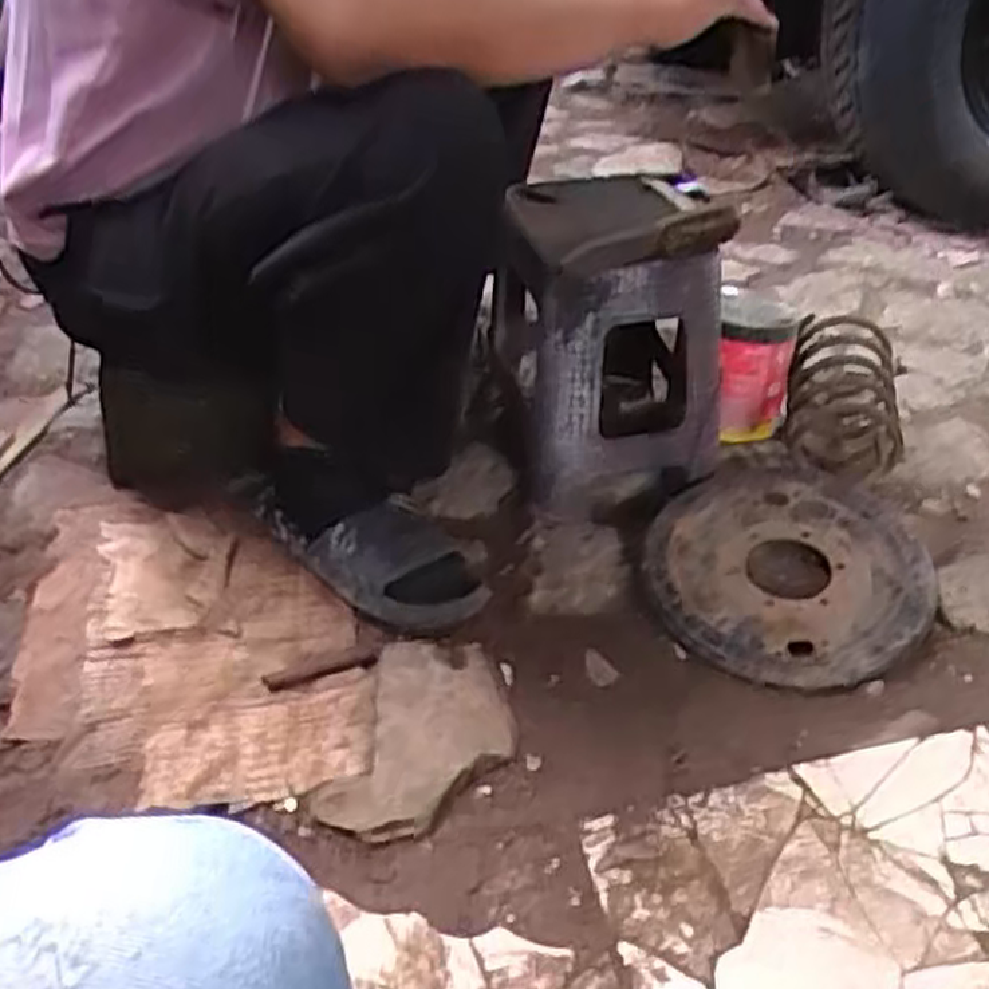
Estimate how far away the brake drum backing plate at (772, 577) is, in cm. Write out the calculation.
Edges: (642, 577), (937, 577)
True size ≈ 32.4 cm
Apparent size = 937 − 642 = 295 px
Focal length ≈ 1070 px
Distance = focal length × true size ÷ apparent size = 1070 × 32.4 ÷ 295 = 117.5 cm
